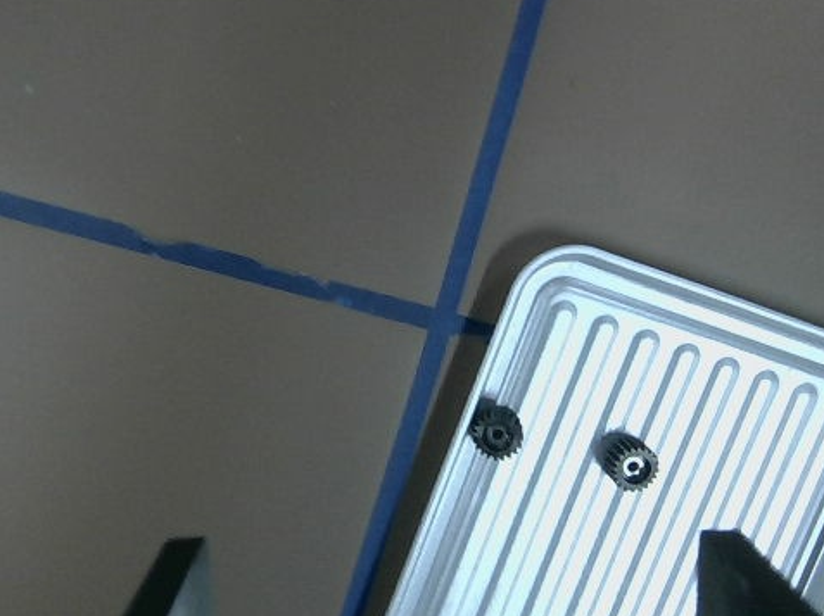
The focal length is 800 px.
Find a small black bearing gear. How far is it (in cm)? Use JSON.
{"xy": [494, 427], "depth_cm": 34.5}
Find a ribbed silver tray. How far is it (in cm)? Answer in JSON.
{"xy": [545, 570], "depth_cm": 36.7}
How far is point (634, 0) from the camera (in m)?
0.34
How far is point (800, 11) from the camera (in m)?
0.34
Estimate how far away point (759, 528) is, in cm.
37.3
